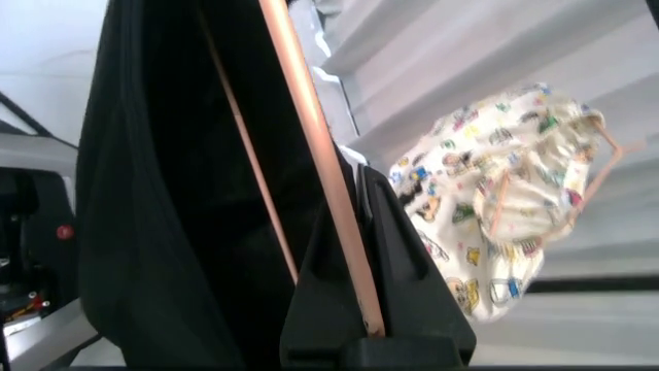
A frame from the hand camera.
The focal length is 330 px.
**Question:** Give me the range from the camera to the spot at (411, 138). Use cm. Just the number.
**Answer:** 137.7

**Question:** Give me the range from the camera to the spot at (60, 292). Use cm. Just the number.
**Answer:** 67.0

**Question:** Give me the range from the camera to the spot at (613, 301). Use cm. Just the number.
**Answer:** 87.6

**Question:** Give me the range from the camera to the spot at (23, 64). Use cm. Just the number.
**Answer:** 93.7

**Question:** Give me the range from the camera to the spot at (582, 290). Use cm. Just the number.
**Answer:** 44.9

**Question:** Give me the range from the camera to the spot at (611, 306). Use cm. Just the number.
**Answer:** 88.7

